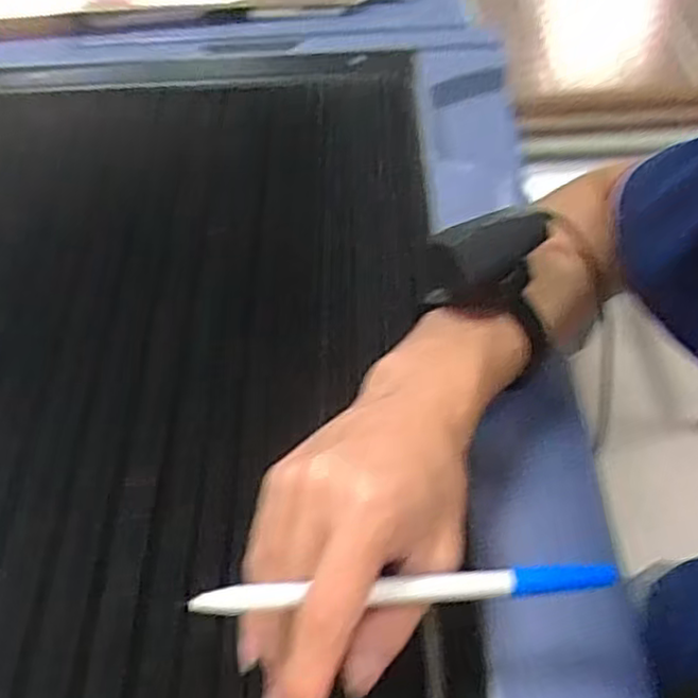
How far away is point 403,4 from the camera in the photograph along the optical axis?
2.272 feet

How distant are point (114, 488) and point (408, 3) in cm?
51.3

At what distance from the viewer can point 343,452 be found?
0.987 feet

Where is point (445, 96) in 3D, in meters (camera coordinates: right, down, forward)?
(0.079, -0.209, 0.617)

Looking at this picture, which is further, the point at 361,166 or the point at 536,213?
the point at 361,166

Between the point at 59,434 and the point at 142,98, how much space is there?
1.032ft

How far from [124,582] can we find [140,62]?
17.82 inches

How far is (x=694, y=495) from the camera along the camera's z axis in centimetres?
141.5

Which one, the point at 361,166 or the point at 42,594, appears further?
the point at 361,166

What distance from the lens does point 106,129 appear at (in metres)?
0.631

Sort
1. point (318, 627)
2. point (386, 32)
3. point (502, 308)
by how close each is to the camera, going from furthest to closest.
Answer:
1. point (386, 32)
2. point (502, 308)
3. point (318, 627)

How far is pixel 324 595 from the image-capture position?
269 millimetres

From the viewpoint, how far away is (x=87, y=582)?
39.4 centimetres

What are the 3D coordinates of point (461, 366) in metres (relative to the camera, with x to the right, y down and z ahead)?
(0.054, 0.008, 0.357)

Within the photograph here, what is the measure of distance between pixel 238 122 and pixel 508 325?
353 millimetres

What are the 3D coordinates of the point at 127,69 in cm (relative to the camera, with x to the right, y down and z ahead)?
(-18.9, -23.9, 63.8)

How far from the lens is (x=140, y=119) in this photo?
2.080ft

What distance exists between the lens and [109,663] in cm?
37.0

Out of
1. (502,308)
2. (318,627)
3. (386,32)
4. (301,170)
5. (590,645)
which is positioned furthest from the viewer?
(386,32)

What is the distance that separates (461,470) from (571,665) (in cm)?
10.8

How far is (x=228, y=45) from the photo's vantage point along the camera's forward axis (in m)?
0.659

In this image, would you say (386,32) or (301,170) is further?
(386,32)

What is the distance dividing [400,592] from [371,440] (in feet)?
0.199
